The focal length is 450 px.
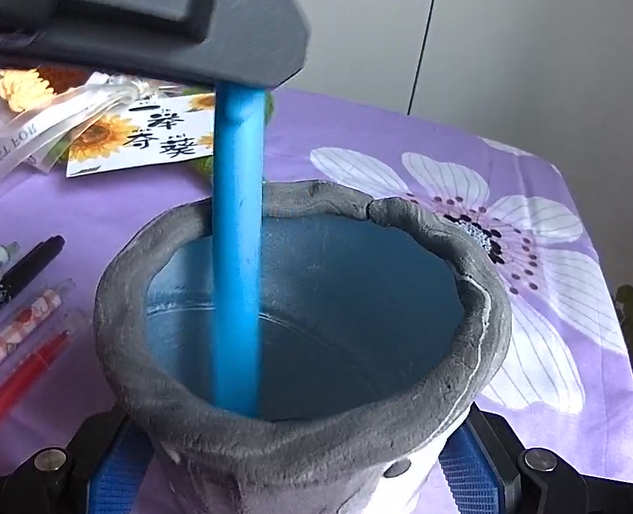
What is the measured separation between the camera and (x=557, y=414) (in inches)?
7.01

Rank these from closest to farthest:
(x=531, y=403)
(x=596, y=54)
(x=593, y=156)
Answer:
(x=531, y=403) < (x=596, y=54) < (x=593, y=156)

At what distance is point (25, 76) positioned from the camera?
310 mm

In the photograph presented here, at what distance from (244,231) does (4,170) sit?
24.9 centimetres

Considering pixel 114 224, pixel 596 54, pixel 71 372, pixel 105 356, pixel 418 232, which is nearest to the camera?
pixel 105 356

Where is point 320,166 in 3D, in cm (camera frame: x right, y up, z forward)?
(0.3, 6.7, 32.7)

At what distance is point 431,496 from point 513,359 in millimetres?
89

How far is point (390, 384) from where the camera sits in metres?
0.11

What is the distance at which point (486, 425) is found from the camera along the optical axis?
0.09 meters

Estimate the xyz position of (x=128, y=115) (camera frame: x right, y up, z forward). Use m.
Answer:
(-0.131, 0.099, 0.284)

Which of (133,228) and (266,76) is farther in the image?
(133,228)

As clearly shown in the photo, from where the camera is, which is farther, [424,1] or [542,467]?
[424,1]

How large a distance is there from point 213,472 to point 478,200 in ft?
1.02

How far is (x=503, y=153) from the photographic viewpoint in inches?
16.50

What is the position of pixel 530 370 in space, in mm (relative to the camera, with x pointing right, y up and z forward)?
(105, -56, 198)

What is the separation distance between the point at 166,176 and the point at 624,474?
0.32 m

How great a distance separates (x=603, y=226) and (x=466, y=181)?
48.9cm

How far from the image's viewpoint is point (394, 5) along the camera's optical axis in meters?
0.56

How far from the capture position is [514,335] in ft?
0.71

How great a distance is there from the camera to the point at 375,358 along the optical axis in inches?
4.21

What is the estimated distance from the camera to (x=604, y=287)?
0.855 ft

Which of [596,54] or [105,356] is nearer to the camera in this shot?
[105,356]

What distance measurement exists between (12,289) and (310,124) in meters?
0.28
